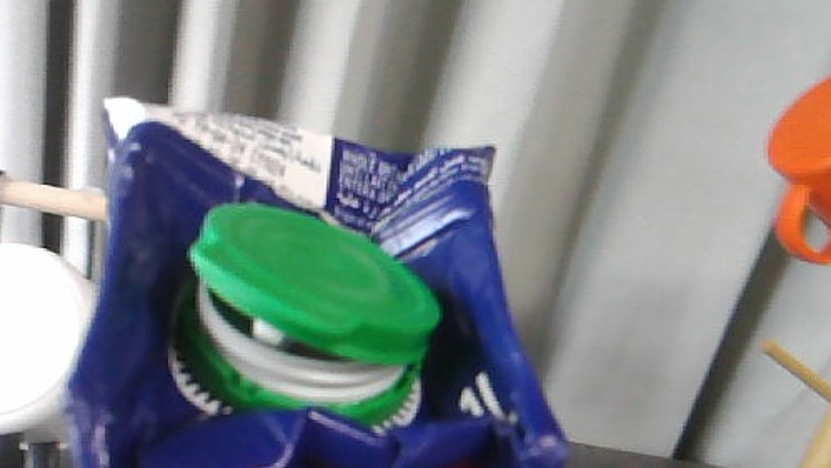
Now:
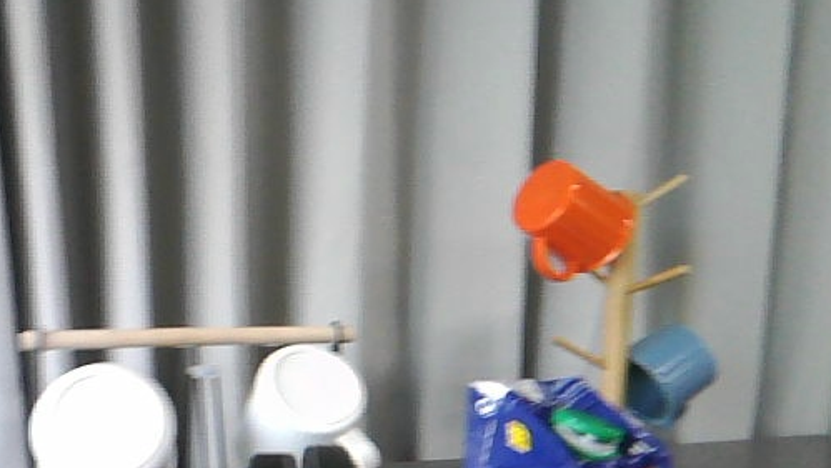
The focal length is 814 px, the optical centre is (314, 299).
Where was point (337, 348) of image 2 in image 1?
hidden
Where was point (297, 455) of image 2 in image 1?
hidden
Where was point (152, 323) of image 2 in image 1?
hidden
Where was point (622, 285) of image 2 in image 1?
out of view
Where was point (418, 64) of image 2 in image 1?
out of view
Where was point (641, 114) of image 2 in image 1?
out of view
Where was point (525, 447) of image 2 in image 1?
out of view
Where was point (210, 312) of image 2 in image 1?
hidden
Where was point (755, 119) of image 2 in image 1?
out of view
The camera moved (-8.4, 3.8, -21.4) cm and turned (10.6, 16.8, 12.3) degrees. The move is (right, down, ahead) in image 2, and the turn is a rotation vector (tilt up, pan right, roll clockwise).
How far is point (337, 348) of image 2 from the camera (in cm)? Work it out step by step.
Same point in image 1: hidden, so can't triangulate
Estimated depth: about 63.0 cm
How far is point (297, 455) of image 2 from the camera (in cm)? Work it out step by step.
Same point in image 1: hidden, so can't triangulate
Estimated depth: about 54.8 cm
